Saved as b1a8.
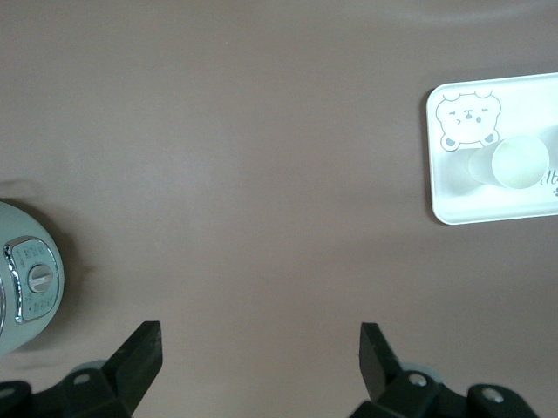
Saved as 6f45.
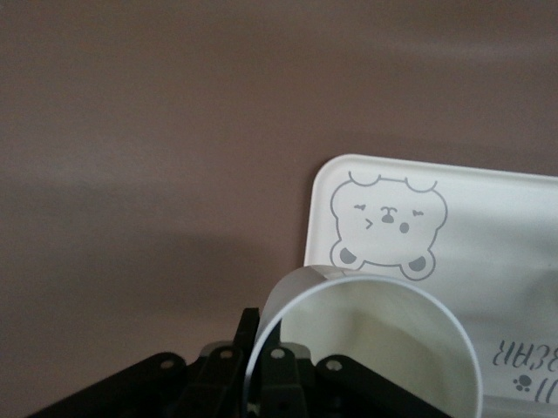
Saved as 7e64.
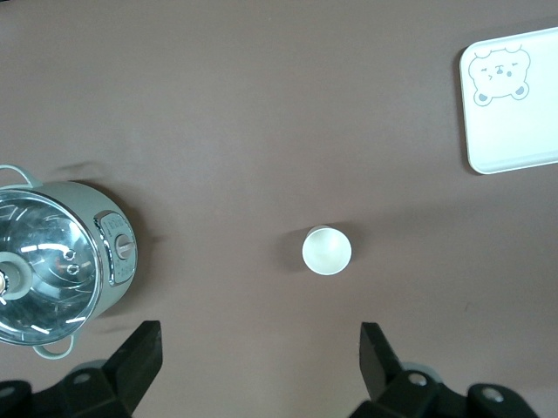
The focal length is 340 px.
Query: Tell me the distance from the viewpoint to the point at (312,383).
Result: Seen from the camera, the point at (312,383) lies at a depth of 66.2 cm.
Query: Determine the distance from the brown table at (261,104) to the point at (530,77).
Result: The straight-line distance between the brown table at (261,104) and the point at (530,77) is 46.0 cm.
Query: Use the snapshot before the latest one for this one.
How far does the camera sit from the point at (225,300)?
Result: The camera sees the point at (225,300) at a depth of 30.7 cm.
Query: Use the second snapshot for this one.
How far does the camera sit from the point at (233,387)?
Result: The point at (233,387) has a depth from the camera of 10.5 cm.
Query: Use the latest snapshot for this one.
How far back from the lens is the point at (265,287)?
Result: As far as I can tell, the point at (265,287) is 63.6 cm from the camera.
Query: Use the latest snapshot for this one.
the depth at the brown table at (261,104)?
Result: The camera sees the brown table at (261,104) at a depth of 58.9 cm.
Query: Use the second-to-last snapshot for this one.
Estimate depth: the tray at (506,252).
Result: The tray at (506,252) is at a depth of 29.8 cm.
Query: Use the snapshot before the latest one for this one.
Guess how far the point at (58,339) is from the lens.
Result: Measured from the camera, the point at (58,339) is 31.2 cm away.
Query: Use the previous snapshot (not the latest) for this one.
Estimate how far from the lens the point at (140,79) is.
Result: The z-distance from the camera to the point at (140,79) is 30.3 cm.
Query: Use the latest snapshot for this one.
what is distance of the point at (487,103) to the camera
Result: The distance between the lens and the point at (487,103) is 57.8 cm.
